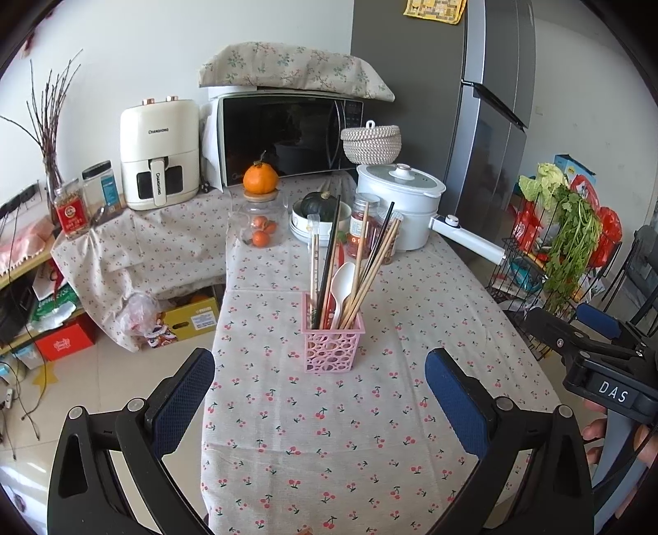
Please report the distance between the lens and the spot at pixel [224, 102]. Answer: 18.3 inches
Am I right that the spot at pixel [241, 320] is closer to the camera than the spot at pixel [442, 381], or not? Answer: no
What's the as-the-crow-flies distance from the spot at pixel [241, 320] to the spot at pixel [217, 249]? Answer: 14.9 inches
Check whether the distance from the camera to the spot at pixel [217, 249] is below 10 inches. Answer: no
